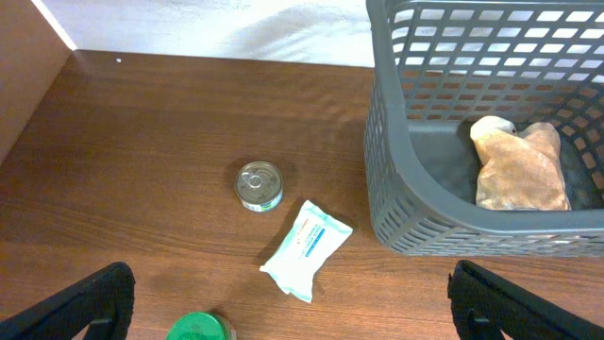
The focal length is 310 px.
Looking at the small tin can at (259, 180), how wide is it in inches? Answer in a sentence.
=> I'd say 2.9 inches.
What's the camera's distance to the mint wipes pack in inches? Tell me briefly.
=> 17.7 inches, roughly.
What's the spatial distance between the mint wipes pack at (317, 234) and the small tin can at (259, 180) in inches? Tell me briefly.
=> About 4.9 inches, straight-line.
